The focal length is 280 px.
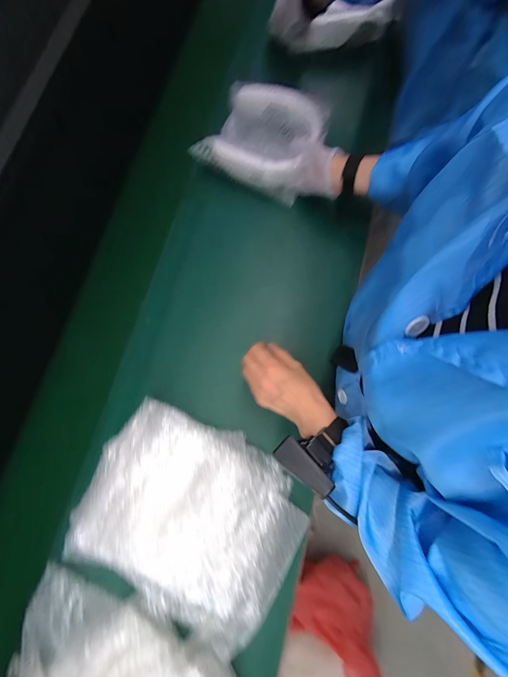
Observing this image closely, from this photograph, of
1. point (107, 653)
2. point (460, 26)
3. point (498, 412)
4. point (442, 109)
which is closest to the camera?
point (498, 412)

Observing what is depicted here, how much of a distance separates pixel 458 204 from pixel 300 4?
2.077 ft

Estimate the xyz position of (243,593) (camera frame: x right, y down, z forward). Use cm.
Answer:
(-1.5, 36.9, 39.8)

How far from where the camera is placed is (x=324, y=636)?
84.8 centimetres

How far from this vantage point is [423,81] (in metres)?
0.580

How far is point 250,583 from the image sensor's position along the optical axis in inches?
15.83

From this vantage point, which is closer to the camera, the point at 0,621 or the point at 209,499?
the point at 209,499

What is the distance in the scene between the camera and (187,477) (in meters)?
0.423

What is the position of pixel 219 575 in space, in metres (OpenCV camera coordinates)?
(-0.051, 0.353, 0.409)

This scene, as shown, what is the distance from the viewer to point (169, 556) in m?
0.410

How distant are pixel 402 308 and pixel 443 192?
0.392 ft

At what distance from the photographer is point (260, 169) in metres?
0.523

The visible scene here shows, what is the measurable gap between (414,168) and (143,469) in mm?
570

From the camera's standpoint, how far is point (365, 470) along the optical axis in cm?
28.1

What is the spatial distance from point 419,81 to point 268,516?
0.896 m

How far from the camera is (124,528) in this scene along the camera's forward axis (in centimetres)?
40.7

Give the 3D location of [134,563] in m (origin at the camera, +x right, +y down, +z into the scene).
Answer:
(-0.176, 0.331, 0.405)

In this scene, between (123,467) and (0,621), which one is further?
(0,621)

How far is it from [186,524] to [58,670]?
25.7cm

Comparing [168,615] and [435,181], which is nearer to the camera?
[435,181]

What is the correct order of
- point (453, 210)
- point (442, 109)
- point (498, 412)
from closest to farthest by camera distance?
point (498, 412) < point (453, 210) < point (442, 109)

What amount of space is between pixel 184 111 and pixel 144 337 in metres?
1.149

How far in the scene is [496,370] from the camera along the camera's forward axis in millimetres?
141
